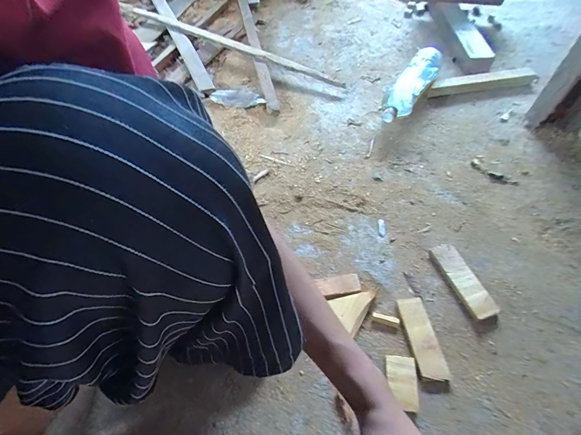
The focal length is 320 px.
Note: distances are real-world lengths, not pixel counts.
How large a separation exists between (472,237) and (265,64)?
2.542 feet

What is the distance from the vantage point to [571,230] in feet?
2.044

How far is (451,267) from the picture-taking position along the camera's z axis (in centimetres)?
56.5

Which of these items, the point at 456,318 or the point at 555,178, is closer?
the point at 456,318

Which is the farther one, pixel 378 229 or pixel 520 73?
pixel 520 73

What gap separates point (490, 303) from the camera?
20.41 inches

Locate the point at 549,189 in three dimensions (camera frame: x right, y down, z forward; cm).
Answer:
(54.5, -6.0, 67.1)

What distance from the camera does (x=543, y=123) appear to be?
75.7cm

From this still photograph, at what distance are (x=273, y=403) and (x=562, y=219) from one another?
25.71 inches

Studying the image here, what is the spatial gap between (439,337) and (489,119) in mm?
617

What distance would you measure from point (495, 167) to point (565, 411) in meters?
0.481

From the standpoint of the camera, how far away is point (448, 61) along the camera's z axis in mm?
993

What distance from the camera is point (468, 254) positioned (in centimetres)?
59.3

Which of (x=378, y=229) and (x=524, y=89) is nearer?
(x=378, y=229)

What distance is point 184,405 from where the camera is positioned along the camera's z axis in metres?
0.460

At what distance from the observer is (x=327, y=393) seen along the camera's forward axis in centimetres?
46.4

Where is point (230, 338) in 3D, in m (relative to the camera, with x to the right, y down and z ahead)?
(-0.049, 0.098, 0.258)

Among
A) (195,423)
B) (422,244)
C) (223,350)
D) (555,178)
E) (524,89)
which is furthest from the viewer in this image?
(524,89)

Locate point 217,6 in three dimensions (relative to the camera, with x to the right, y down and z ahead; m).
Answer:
(-0.320, -0.925, 1.393)

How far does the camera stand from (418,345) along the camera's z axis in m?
0.487

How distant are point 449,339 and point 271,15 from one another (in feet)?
4.467

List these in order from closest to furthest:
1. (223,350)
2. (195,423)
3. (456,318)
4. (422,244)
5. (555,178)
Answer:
(223,350) < (195,423) < (456,318) < (422,244) < (555,178)

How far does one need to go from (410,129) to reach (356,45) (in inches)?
18.02
